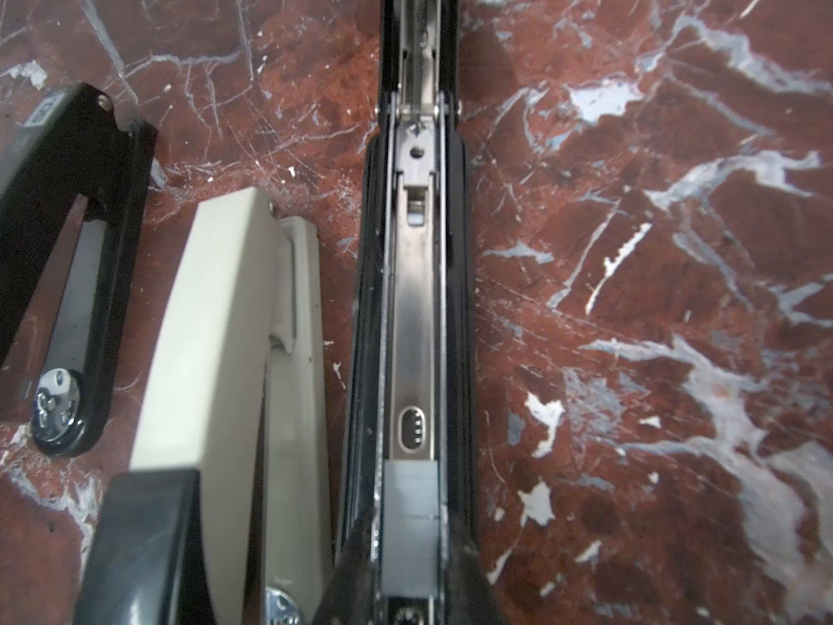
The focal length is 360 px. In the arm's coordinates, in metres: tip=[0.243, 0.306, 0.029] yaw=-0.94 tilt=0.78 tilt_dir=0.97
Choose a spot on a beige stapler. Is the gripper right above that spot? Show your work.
Beige stapler: at (227, 331)
Going straight down, the gripper lands at: (399, 526)
Error right in the picture: about -0.042 m
Error up in the picture: about 0.047 m
Picture right, in the arm's axes = (cos(yaw), sin(yaw)) = (cos(-0.94), sin(-0.94)) = (0.590, -0.808)
Picture up, in the arm's axes = (-sin(yaw), cos(yaw)) = (0.808, 0.590)
Move = error right * picture right + error up * picture up = -0.042 * (0.590, -0.808) + 0.047 * (0.808, 0.590) = (0.013, 0.062) m
Goal = tip + move = (0.243, 0.306) + (0.013, 0.062) = (0.256, 0.368) m
Distance to move = sqrt(0.013^2 + 0.062^2) = 0.063 m
Lined up (within 0.02 m)? 0.063 >= 0.02, so no
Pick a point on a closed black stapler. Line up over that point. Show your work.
Closed black stapler: at (17, 265)
Going straight down, the gripper lands at: (399, 526)
Error right in the picture: about -0.137 m
Error up in the picture: about 0.077 m
Picture right, in the arm's axes = (cos(yaw), sin(yaw)) = (cos(-0.94), sin(-0.94)) = (0.590, -0.808)
Picture up, in the arm's axes = (-sin(yaw), cos(yaw)) = (0.808, 0.590)
Move = error right * picture right + error up * picture up = -0.137 * (0.590, -0.808) + 0.077 * (0.808, 0.590) = (-0.019, 0.156) m
Goal = tip + move = (0.243, 0.306) + (-0.019, 0.156) = (0.224, 0.462) m
Distance to move = sqrt((-0.019)^2 + 0.156^2) = 0.157 m
Lined up to begin with (within 0.02 m)? 0.157 >= 0.02, so no
